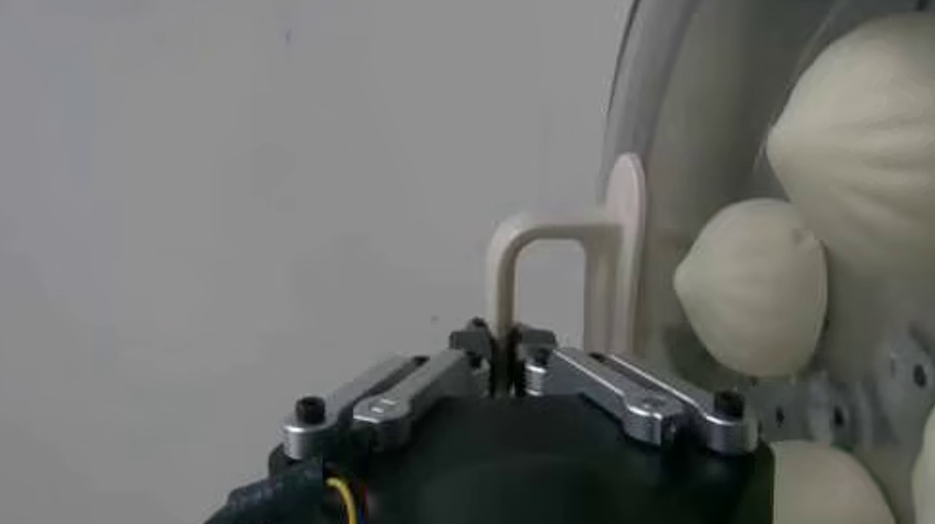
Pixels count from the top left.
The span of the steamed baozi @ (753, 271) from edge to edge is 6.5 cm.
